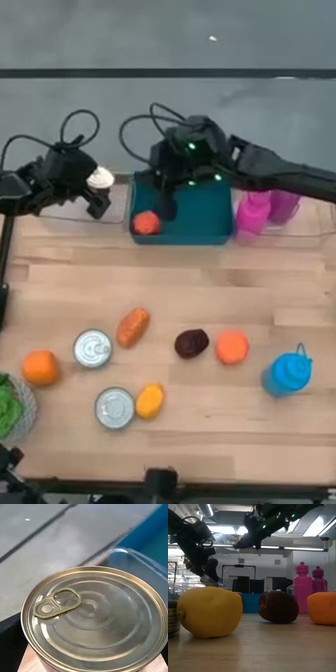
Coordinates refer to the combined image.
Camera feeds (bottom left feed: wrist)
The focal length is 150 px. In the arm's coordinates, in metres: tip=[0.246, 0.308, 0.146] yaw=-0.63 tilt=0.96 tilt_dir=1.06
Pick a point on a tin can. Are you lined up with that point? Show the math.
Tin can: at (95, 620)
Going straight down, the gripper lands at: (87, 615)
Gap right in the picture ≈ 0.006 m
Gap up in the picture ≈ -0.013 m
Picture right, in the arm's axes = (cos(yaw), sin(yaw)) = (cos(-0.63), sin(-0.63)) = (0.808, -0.589)
Picture up, in the arm's axes = (-sin(yaw), cos(yaw)) = (0.589, 0.808)
Move = gap right * picture right + gap up * picture up = 0.006 * (0.808, -0.589) + (-0.013) * (0.589, 0.808) = (-0.003, -0.014) m
Goal = tip + move = (0.246, 0.308) + (-0.003, -0.014) = (0.243, 0.294) m
Length of the move = sqrt((-0.003)^2 + (-0.014)^2) = 0.014 m
Lined up (within 0.02 m)? 0.014 < 0.02, so yes
